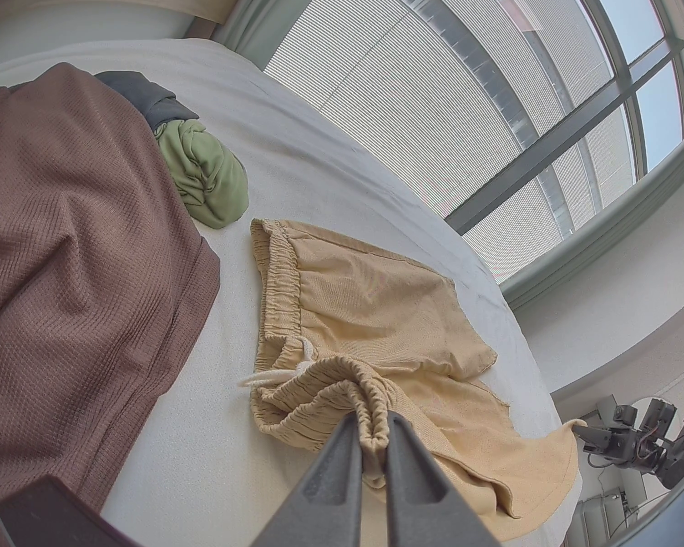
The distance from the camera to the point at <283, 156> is 38.8 centimeters.
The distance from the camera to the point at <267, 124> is 43.0 centimeters.
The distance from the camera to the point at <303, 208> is 33.3 centimeters.
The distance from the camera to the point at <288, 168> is 37.4 centimeters.
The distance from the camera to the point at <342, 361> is 9.0 centimeters.
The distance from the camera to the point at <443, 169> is 121.7 centimeters.
